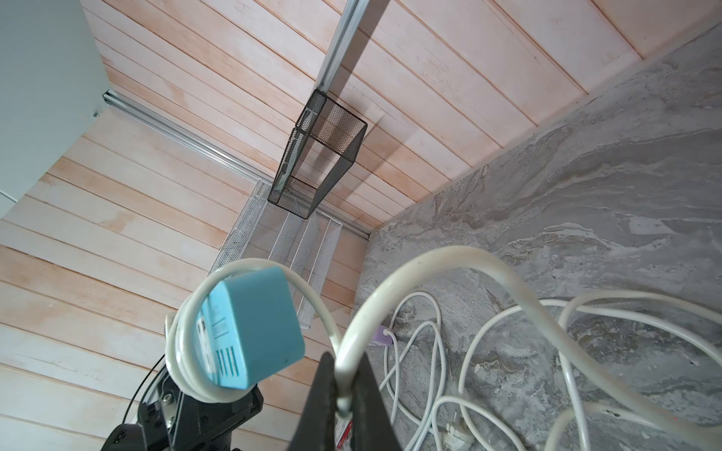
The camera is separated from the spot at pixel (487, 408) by 33.6 centimeters.
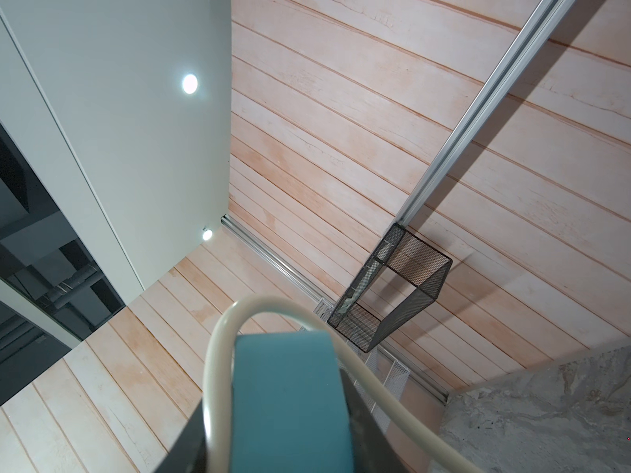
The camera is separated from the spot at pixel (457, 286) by 66.4 centimeters.
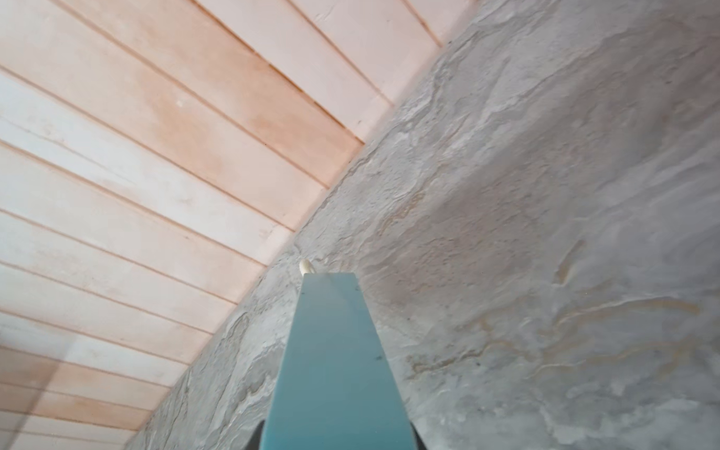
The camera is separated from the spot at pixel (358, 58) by 35.8 centimeters.
